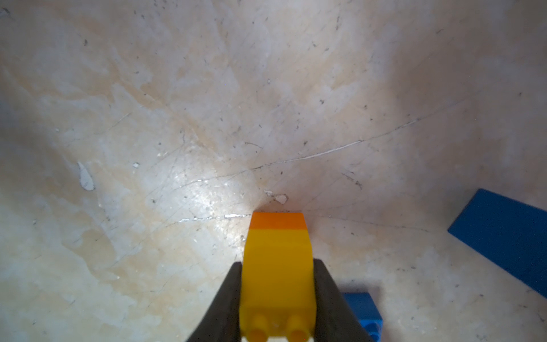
> farther from camera: the spot at (238, 89) or the spot at (255, 326)? Reply in plain English.
My answer is the spot at (238, 89).
> Work out whether the spot at (263, 87) or the spot at (63, 260) is the more distant one. Reply in plain English.
The more distant is the spot at (63, 260).
> How far off is the spot at (395, 169) from whoever took this picture? Reply in plain English.
It's roughly 11.3 cm from the lens.
> Need depth of the spot at (95, 219) from the camera. Reply in plain English.
I'd estimate 11.9 cm.
> From the camera, how far is the spot at (429, 170)? Reply in plain English.
The camera is 11.3 cm from the spot at (429, 170).
